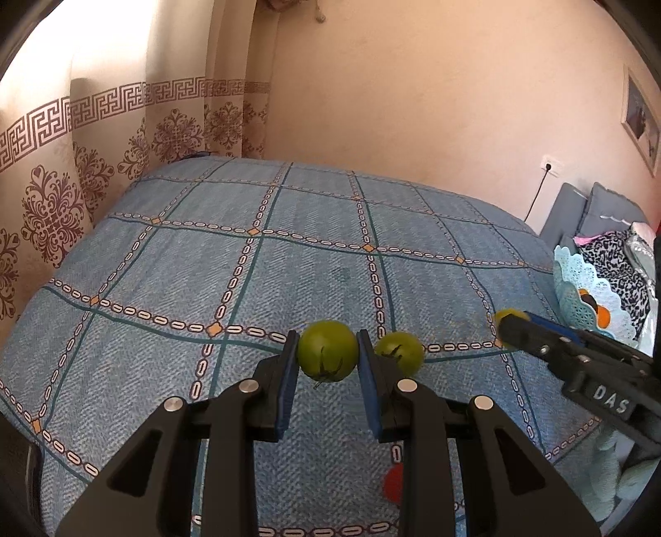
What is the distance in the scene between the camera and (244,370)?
147mm

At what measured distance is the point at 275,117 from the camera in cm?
94.7

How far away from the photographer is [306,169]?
0.452 meters

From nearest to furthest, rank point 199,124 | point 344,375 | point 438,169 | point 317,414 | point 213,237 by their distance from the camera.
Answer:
1. point 344,375
2. point 317,414
3. point 213,237
4. point 199,124
5. point 438,169

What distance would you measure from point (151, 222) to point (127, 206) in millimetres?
73

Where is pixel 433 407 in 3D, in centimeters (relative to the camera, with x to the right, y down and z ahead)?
(3.1, 4.0, 6.3)

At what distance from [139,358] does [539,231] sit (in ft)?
6.160

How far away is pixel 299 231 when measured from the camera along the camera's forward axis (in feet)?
0.909

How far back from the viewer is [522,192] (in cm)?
106.8

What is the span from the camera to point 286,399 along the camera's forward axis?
7.7cm

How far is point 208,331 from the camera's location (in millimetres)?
164

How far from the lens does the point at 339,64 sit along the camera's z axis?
78.5cm

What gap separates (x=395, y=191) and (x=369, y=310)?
1.009 ft

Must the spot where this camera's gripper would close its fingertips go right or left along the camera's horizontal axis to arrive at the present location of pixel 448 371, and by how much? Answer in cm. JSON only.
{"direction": "right", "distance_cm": 9.6}

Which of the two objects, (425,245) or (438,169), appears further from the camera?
(438,169)

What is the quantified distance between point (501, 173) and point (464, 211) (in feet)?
3.152

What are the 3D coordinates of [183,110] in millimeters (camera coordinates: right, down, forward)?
(-314, -354, 403)

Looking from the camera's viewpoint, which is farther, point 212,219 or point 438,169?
point 438,169

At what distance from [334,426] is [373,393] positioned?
80 millimetres

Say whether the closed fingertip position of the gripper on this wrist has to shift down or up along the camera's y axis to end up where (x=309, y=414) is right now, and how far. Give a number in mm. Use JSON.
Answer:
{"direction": "down", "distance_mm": 51}

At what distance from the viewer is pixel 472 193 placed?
1.115 m

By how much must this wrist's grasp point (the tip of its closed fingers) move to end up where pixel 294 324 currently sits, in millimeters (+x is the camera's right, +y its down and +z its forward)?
(-24, 3, 55)

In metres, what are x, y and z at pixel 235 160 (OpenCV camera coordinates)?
(-0.182, -0.223, 0.444)

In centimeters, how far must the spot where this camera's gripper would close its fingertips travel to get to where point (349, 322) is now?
7.0

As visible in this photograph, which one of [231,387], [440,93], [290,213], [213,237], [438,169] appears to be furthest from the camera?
[438,169]

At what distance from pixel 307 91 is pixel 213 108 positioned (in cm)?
50.2

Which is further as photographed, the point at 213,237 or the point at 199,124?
the point at 199,124
